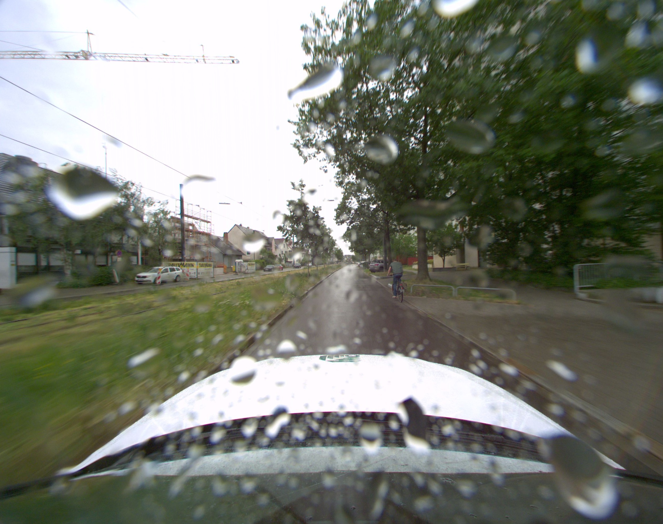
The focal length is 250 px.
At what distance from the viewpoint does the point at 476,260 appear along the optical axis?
1152 inches

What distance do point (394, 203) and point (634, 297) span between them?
10060mm

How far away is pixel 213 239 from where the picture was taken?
170 ft

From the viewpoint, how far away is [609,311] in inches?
266

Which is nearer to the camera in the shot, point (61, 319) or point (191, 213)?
point (61, 319)

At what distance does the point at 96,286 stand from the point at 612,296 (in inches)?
1216

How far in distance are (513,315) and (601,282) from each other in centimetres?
550

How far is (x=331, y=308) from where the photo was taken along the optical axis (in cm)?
829

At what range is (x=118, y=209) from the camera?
19.8 m

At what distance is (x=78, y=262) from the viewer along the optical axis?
2334cm

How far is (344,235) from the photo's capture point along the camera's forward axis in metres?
47.6

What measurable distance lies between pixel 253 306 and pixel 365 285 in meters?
10.4

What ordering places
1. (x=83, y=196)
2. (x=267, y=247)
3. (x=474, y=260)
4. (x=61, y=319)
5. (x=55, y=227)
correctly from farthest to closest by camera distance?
(x=267, y=247) > (x=474, y=260) > (x=83, y=196) > (x=55, y=227) > (x=61, y=319)

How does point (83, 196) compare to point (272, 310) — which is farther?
point (83, 196)

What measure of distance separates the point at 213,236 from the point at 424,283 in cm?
4236

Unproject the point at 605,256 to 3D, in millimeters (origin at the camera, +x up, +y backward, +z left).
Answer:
(148, -9850, -10705)

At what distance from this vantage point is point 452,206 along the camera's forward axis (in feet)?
40.5

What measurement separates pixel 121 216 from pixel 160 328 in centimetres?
2071

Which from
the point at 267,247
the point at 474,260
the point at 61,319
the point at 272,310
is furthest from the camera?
the point at 267,247

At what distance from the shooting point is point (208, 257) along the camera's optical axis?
131ft

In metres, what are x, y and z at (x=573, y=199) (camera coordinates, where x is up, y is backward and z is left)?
(2.46, -10.08, -9.64)

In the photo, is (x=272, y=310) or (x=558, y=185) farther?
(x=558, y=185)

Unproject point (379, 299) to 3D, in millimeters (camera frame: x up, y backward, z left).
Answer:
(-1539, -9912, -1729)
